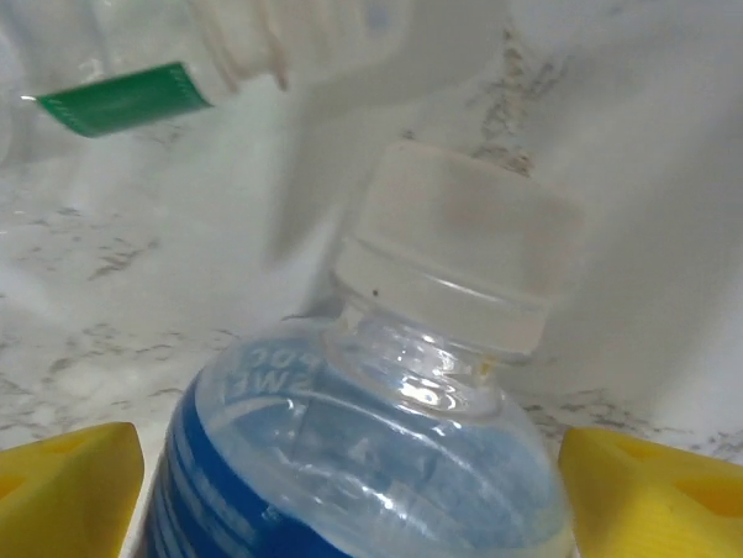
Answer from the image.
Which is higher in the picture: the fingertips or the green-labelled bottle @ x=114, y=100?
the green-labelled bottle @ x=114, y=100

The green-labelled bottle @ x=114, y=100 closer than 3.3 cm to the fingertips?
nope

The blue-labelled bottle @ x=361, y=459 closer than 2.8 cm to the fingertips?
yep

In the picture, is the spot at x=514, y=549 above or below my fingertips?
below

